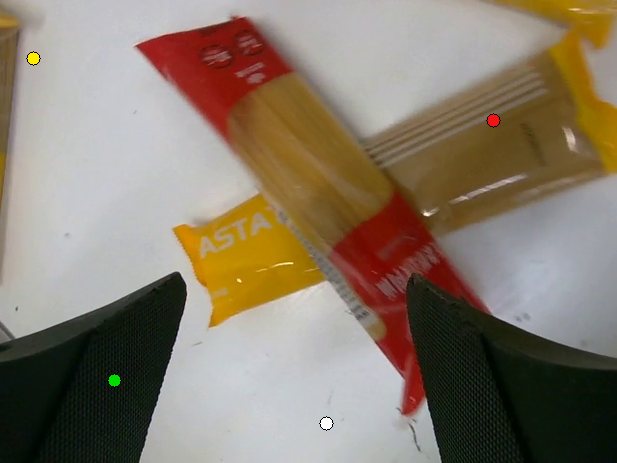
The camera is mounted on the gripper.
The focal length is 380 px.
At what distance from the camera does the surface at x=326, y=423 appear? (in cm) It's 31.6 cm away.
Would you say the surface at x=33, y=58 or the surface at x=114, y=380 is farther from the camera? The surface at x=33, y=58, by depth.
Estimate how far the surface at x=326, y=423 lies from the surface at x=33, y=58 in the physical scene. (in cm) About 41.0 cm, straight-line.
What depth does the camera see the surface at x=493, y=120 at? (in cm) Estimated at 22.1 cm.
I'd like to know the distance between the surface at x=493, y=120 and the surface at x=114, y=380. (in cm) Straight line: 22.7 cm.
